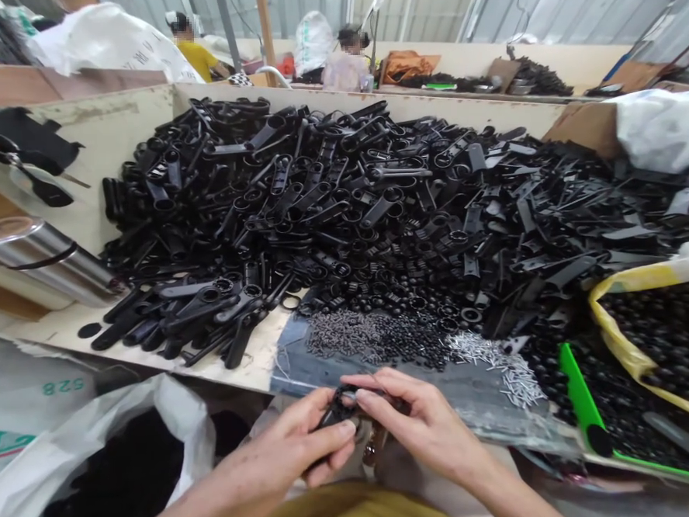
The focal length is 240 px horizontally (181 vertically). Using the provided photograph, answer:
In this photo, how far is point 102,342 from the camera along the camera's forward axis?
314mm

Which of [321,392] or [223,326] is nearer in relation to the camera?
[321,392]

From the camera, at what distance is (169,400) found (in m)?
0.414

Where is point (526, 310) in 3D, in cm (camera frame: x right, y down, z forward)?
(26.5, 10.1, 38.2)

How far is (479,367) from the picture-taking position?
1.150ft

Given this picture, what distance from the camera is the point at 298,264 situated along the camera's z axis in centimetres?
42.2

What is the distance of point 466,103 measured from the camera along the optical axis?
45.3 cm

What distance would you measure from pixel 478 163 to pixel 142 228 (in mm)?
604

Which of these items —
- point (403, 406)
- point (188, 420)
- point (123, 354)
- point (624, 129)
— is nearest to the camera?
point (403, 406)

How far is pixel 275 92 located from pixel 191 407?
772 mm

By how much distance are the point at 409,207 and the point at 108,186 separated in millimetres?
520

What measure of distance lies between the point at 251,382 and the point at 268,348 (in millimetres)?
55

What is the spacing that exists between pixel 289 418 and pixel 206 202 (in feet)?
1.445

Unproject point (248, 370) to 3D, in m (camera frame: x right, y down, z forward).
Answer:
(-0.129, 0.197, 0.319)

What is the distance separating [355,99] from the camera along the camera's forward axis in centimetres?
46.5

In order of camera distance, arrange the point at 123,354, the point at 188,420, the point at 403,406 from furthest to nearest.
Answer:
the point at 188,420 > the point at 123,354 > the point at 403,406

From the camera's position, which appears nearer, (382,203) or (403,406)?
(403,406)

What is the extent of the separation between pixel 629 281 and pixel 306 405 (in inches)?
17.62

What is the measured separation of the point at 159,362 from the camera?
31.5cm

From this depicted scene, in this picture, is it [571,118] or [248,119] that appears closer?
[248,119]

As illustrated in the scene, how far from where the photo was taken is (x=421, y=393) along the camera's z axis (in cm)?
24.7

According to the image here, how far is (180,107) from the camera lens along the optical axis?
0.485m

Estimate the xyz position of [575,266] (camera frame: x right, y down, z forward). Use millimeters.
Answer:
(313, 14, 359)
